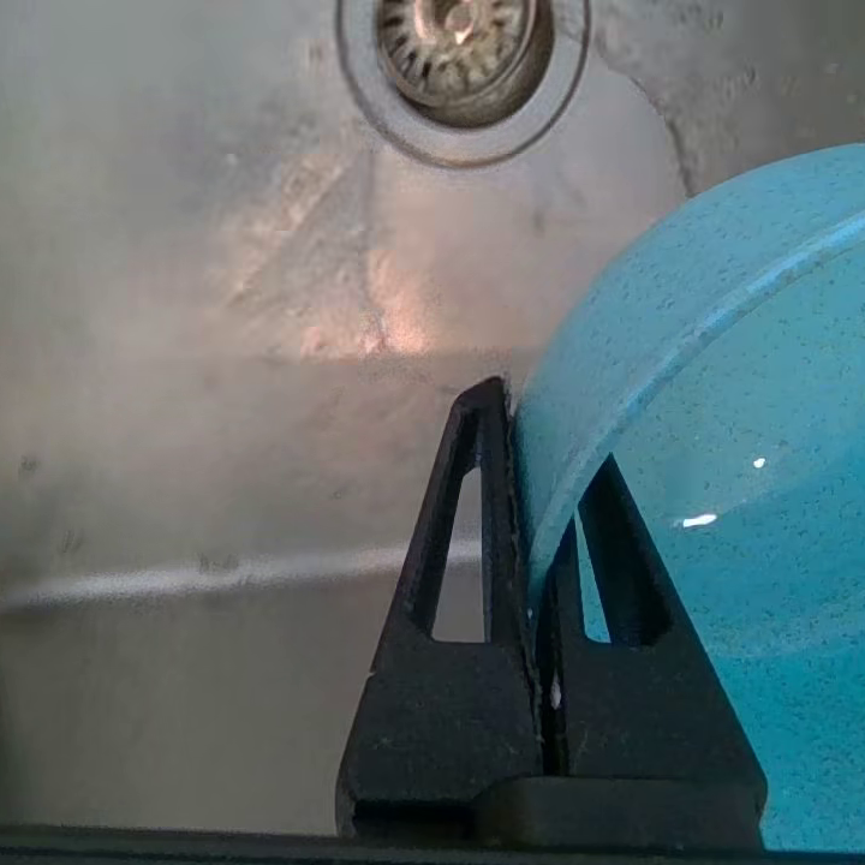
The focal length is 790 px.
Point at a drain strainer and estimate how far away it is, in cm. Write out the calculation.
Location: (464, 49)
Edge pixels: (382, 63), (544, 63)
Size in pixels = 544 − 382 = 162 px
Physical size ≈ 7.7 cm
Distance = focal length × physical size / size in pixels = 790 × 7.7 / 162 = 37.5 cm
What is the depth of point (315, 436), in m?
0.400
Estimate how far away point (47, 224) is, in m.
0.333
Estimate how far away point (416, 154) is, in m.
0.365
